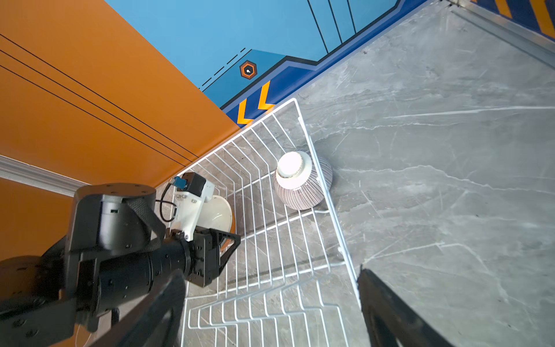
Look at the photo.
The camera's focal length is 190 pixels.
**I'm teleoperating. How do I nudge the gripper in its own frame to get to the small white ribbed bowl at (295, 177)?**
4.4 cm right; 7.0 cm down; 21.9 cm forward.

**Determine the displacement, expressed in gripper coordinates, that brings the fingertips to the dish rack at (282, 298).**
2.1 cm right; 24.1 cm down; 13.7 cm forward.

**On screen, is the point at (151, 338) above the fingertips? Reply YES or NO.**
NO.

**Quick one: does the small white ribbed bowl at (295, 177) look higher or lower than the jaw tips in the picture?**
Higher.

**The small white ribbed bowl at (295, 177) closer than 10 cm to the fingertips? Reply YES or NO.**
NO.

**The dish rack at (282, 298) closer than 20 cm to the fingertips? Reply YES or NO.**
NO.

